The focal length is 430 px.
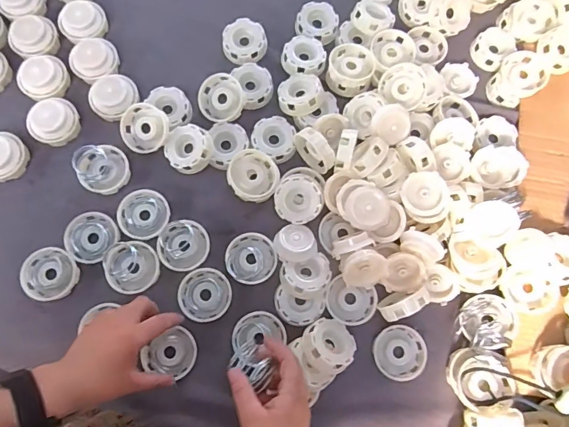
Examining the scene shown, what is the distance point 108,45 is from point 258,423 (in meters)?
0.494

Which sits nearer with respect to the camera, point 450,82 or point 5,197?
point 5,197

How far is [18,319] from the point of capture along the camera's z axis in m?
0.513

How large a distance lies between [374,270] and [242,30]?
1.206ft

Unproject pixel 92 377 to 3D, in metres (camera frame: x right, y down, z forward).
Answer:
(-0.179, 0.153, 0.402)

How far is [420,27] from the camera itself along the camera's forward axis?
61.6cm

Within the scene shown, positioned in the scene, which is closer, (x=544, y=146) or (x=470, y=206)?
(x=470, y=206)

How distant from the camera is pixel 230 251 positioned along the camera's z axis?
1.721 feet

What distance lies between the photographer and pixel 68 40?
0.575 metres

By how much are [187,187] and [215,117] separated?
0.328 feet

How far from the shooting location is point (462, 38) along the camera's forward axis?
625mm

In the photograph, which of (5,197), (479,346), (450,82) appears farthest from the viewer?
(450,82)

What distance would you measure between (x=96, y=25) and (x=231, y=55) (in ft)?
0.594

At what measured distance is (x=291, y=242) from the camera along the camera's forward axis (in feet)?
1.713

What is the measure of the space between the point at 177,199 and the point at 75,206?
0.124 meters

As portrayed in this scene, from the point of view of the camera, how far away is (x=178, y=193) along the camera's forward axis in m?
0.548

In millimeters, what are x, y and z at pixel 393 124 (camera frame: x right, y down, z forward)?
(136, -112, 539)

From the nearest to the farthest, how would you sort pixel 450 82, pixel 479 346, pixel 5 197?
pixel 479 346
pixel 5 197
pixel 450 82

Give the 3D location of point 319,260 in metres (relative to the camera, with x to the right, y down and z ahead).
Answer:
(0.042, 0.056, 0.518)

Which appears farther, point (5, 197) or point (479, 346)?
point (5, 197)

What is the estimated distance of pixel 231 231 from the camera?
54.7 centimetres

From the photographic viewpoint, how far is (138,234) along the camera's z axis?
0.524m

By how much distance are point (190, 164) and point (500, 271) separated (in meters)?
0.395
